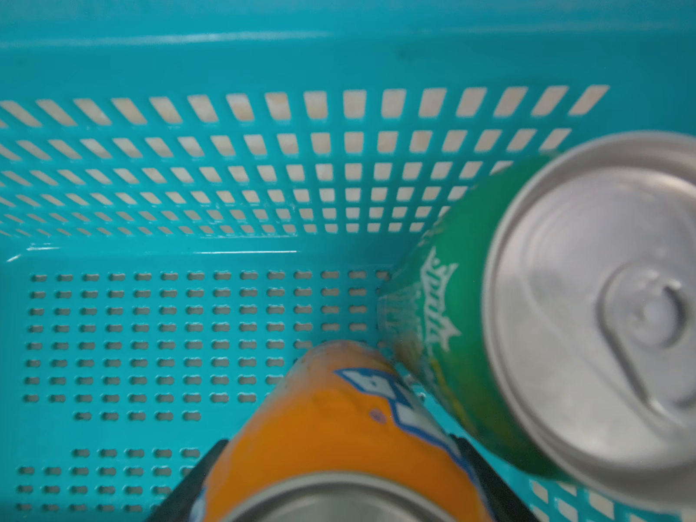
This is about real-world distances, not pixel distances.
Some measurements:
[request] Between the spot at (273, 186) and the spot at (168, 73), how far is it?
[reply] 4.8 cm
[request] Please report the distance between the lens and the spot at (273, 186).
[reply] 11.8 cm
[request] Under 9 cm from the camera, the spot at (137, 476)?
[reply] no
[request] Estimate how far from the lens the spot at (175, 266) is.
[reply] 16.6 cm
